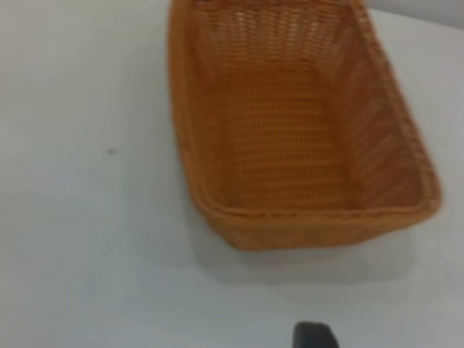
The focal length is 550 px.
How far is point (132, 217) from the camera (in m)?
0.51
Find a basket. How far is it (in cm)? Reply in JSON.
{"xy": [300, 123], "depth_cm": 57.6}
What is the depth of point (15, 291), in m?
0.47
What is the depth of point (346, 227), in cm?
41.8
